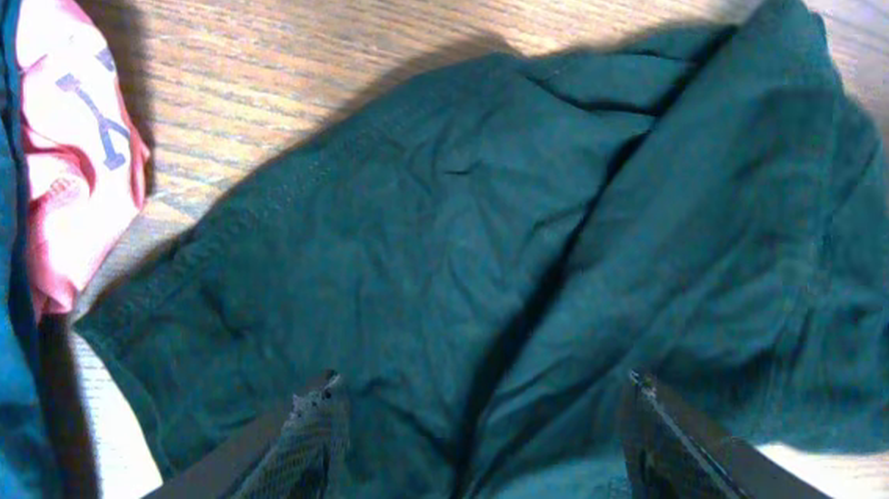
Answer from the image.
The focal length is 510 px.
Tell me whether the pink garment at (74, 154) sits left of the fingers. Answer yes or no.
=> Yes.
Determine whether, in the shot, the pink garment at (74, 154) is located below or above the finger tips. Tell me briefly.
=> In the shot, the pink garment at (74, 154) is above the finger tips.
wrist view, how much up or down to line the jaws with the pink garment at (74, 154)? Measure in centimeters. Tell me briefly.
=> Estimate: 0.3 cm up.
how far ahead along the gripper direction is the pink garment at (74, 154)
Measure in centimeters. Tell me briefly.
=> Roughly 12.8 cm ahead of the tips.
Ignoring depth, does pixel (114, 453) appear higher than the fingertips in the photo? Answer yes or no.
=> No.
